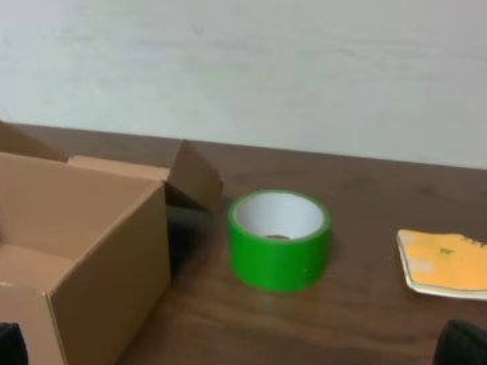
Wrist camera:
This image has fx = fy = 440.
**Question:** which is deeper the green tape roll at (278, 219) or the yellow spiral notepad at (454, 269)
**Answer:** green tape roll

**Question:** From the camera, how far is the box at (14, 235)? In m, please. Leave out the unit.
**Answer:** 0.412

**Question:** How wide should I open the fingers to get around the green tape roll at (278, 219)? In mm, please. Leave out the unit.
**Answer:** 81

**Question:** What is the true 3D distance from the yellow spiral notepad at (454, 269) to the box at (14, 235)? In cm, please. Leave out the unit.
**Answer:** 39.6

